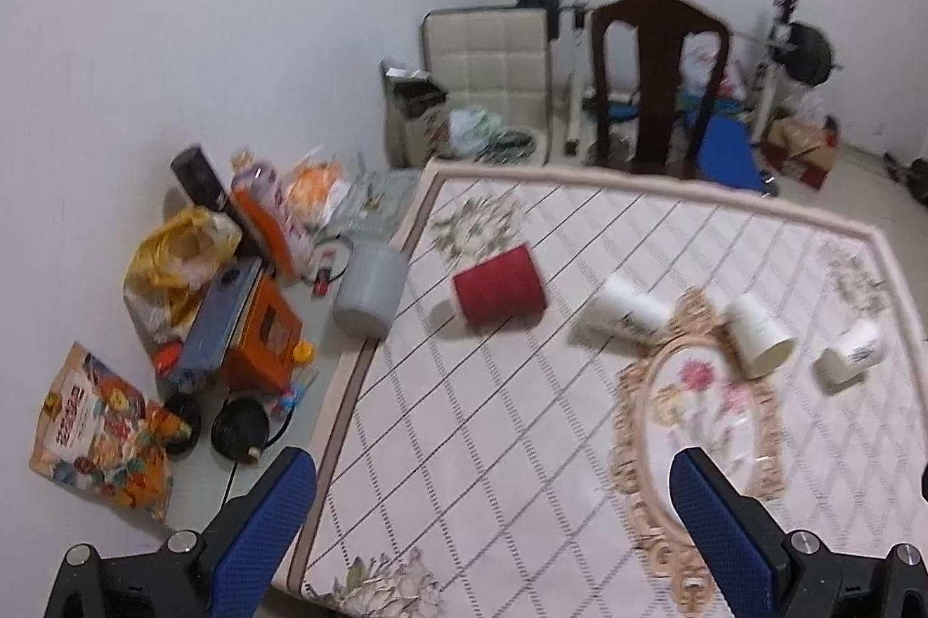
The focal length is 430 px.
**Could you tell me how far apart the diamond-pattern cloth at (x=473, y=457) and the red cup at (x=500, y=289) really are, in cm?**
19.4 centimetres.

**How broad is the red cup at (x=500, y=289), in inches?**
2.9 inches.

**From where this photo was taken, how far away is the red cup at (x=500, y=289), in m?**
0.503 metres.

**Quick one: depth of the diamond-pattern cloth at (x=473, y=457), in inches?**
18.0 inches.

